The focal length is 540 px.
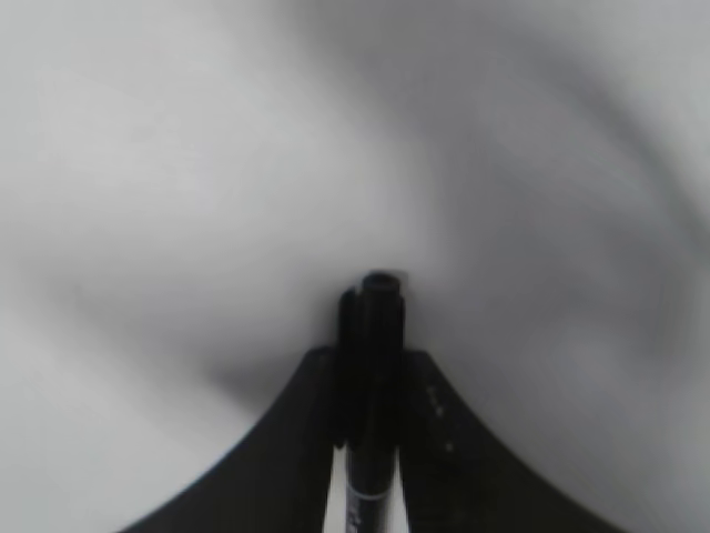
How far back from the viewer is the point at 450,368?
0.118 metres

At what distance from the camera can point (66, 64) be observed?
0.093 m

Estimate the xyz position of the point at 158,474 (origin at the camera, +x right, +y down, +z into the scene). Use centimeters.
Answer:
(-4.7, 5.4, 13.1)

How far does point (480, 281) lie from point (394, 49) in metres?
0.047

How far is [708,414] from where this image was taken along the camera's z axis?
0.122m

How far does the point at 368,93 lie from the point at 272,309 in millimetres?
47

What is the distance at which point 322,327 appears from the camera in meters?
0.114

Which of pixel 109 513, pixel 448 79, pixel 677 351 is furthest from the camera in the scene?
pixel 109 513

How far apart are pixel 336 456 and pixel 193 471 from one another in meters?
0.036

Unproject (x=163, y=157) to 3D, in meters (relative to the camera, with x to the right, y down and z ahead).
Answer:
(-0.035, -0.016, 0.100)

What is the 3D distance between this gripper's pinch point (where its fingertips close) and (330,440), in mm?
18

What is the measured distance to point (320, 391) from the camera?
9.9 cm

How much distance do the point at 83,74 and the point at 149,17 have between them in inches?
0.61

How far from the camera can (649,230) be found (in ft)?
0.341

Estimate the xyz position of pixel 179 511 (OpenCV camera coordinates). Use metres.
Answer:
(-0.021, 0.031, 0.064)

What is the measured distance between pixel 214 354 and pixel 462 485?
0.064 m

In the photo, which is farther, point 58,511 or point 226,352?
point 58,511

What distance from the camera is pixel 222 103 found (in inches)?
3.76

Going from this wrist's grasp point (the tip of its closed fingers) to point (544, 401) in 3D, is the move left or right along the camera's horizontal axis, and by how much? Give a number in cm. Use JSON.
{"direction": "right", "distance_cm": 3.9}

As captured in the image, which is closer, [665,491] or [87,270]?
[87,270]

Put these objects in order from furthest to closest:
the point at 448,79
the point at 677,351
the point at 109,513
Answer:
1. the point at 109,513
2. the point at 677,351
3. the point at 448,79

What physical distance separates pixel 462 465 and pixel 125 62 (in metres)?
0.083

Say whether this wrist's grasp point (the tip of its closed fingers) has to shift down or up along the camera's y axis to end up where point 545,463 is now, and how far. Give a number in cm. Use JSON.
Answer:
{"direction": "down", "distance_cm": 1.9}

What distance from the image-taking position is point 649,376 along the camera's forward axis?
118mm

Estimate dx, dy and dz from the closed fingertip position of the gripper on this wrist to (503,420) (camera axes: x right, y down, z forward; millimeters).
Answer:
(31, 7, 2)

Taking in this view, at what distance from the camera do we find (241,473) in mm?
74
